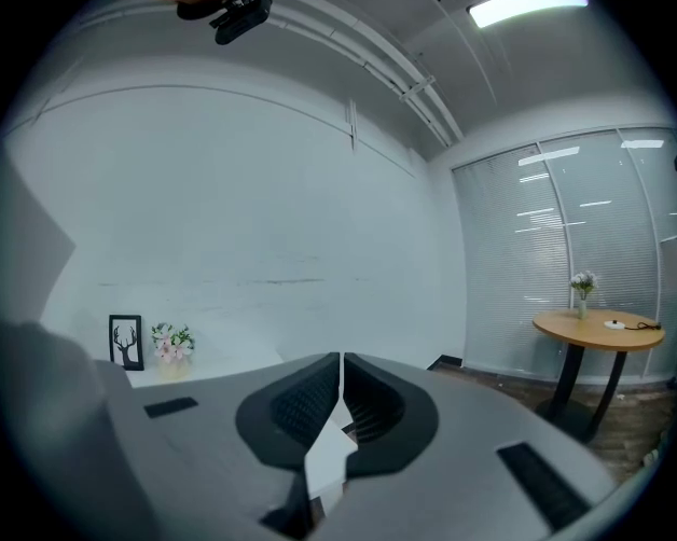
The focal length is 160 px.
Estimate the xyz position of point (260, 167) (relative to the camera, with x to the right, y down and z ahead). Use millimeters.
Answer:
(-390, -514, 691)

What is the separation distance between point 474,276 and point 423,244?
74.8 cm

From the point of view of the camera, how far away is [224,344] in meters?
0.563

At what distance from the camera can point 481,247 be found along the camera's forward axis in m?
1.446

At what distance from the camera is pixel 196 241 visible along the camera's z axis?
534 mm

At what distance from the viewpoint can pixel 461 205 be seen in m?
1.596

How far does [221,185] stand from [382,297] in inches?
44.58

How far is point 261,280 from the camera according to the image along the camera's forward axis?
679 mm

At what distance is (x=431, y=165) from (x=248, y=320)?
267.7cm

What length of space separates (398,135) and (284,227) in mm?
1939

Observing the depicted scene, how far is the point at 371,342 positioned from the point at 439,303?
115.3 cm

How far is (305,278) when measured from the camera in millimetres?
800

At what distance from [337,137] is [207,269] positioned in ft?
3.871

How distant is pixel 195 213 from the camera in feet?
1.739

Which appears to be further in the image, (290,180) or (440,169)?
(440,169)

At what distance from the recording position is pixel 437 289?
165.8 cm

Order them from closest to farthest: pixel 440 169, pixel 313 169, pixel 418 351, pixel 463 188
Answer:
pixel 313 169 < pixel 418 351 < pixel 463 188 < pixel 440 169

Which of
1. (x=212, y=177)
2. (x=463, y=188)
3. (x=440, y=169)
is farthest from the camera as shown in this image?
(x=440, y=169)

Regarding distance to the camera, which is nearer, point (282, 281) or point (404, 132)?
point (282, 281)

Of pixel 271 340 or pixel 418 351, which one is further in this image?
pixel 418 351

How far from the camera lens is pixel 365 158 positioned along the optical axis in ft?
3.732

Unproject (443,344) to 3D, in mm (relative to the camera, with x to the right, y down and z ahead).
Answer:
(1322, 929, 1734)

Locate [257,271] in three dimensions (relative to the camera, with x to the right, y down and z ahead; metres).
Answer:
(-0.357, 0.002, 0.672)
